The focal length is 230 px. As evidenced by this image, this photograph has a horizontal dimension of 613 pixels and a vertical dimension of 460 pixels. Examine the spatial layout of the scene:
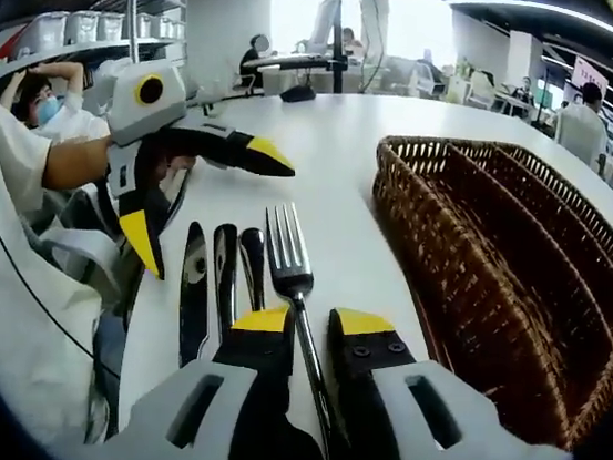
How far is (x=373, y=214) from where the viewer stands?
191mm

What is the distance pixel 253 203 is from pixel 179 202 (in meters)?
0.079

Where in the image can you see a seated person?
(7, 161)

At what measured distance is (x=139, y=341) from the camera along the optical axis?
0.104 m

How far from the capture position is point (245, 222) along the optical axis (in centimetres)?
18.5

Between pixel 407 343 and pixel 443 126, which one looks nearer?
pixel 407 343

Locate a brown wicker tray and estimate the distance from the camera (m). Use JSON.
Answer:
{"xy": [494, 238], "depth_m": 0.148}

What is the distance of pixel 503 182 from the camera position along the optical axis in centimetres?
19.7

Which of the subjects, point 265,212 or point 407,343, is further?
point 265,212

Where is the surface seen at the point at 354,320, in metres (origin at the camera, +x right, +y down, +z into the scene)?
(0.021, 0.042, 0.100)

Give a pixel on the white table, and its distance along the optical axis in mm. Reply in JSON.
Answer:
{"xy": [328, 139], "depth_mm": 311}

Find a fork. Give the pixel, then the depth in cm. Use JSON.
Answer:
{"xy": [286, 255], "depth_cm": 15.6}

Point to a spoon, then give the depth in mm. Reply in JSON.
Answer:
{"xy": [253, 266], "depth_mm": 151}

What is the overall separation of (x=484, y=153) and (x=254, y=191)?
0.264 meters

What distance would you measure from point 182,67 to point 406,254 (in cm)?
363.6

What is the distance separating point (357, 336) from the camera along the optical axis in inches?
3.50

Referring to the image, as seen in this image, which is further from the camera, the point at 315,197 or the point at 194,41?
the point at 194,41

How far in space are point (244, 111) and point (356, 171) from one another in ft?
1.111

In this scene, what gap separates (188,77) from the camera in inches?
95.61

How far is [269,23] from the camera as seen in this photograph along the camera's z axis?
8.704 ft

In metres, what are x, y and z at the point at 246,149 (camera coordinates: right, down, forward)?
(-0.052, -0.069, 0.188)

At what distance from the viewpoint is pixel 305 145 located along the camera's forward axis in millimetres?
295
